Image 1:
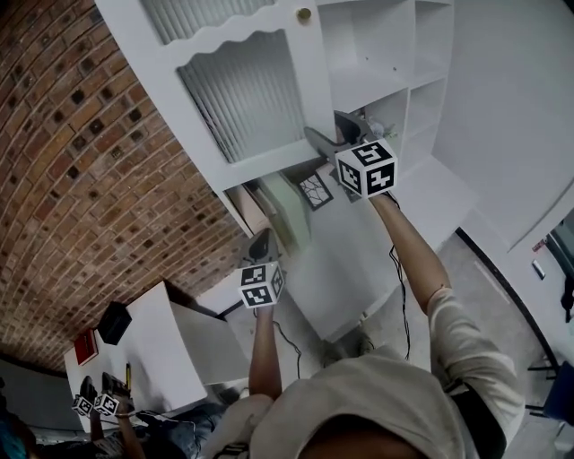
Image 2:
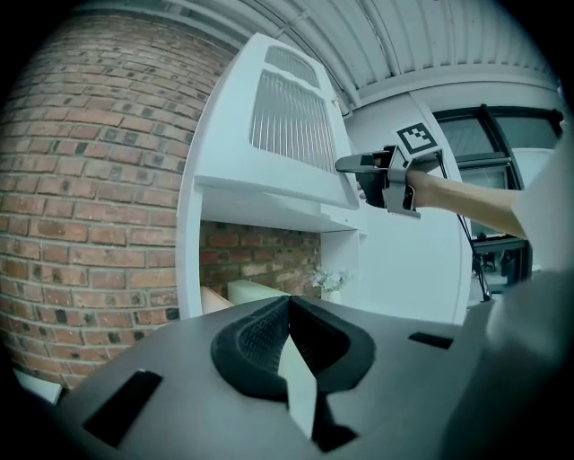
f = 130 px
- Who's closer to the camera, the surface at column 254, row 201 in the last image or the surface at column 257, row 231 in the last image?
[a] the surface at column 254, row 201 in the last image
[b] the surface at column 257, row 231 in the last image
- a
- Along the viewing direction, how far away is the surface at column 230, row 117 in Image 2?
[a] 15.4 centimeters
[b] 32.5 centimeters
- a
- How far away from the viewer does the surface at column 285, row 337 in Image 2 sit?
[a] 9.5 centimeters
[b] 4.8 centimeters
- a
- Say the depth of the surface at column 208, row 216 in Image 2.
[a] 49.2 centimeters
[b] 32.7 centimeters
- b
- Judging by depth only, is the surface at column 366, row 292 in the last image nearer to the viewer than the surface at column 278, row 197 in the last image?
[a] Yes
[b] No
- b
